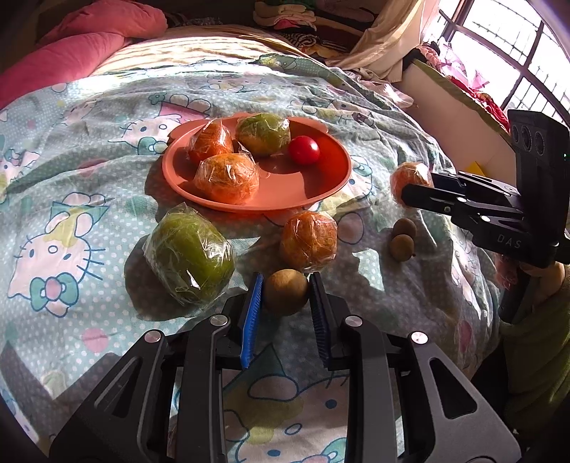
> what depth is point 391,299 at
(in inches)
Looking through the camera, point 391,299 is about 5.6 inches away.
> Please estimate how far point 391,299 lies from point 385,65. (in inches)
The estimated distance from point 385,65 to point 391,299 is 69.7 inches.
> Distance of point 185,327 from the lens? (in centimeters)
The camera is separated from point 185,327 by 10.1 centimeters.
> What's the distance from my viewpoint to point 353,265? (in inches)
The distance between the lens and point 353,265 is 6.1 inches.
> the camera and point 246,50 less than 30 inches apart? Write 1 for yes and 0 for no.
1
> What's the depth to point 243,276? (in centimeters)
The z-distance from the camera to point 243,276 is 12.9 centimeters.
